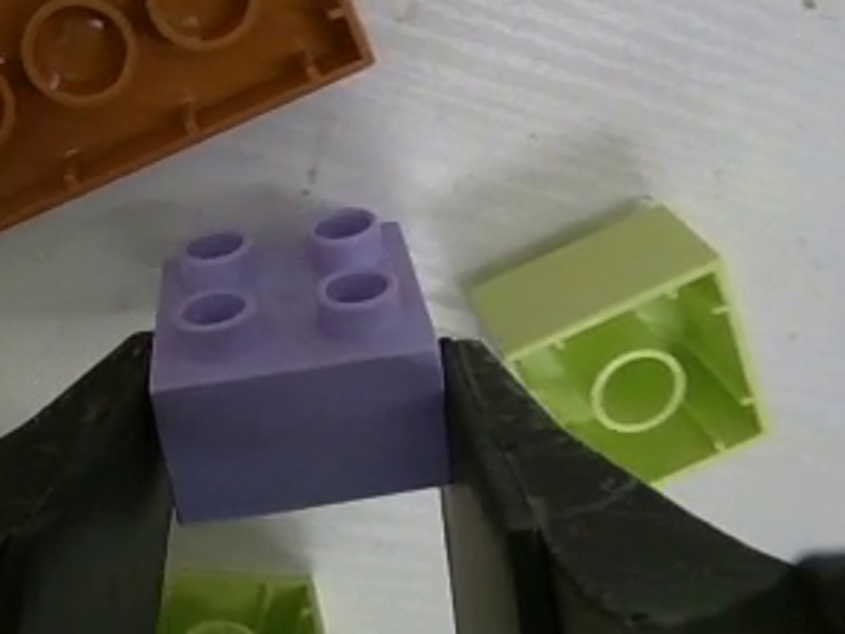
estimated width of the lilac brick seen at <298, 367> ... 3.2cm
nearest pick (the lime green brick seen at <612, 324>, the lilac brick seen at <298, 367>) ... The lilac brick
the lilac brick seen at <298, 367> / the lime green brick seen at <612, 324> distance ... 5.0cm
